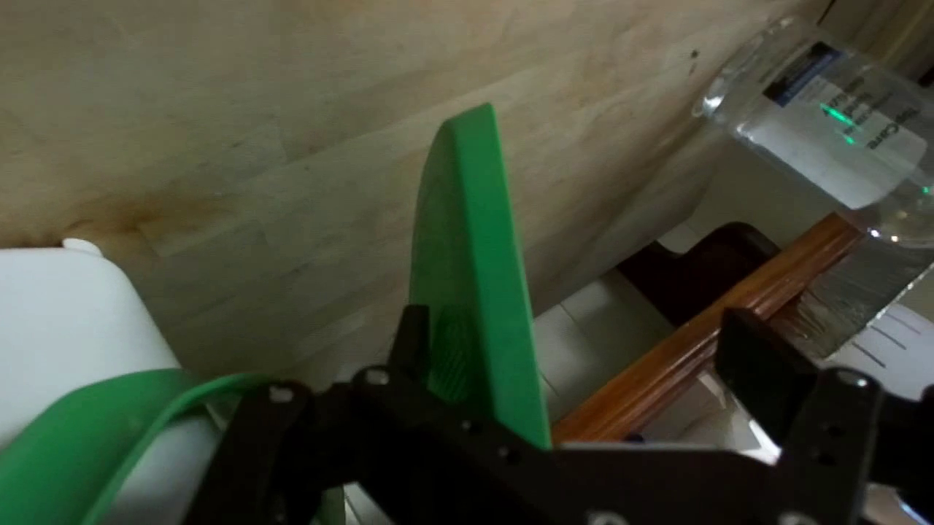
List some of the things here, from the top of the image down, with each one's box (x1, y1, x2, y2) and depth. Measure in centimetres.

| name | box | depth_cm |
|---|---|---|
| clear plastic bottle | [695, 18, 934, 247] | 38.3 |
| dark brown object | [552, 214, 862, 443] | 41.2 |
| dark brown object | [617, 222, 780, 326] | 62.1 |

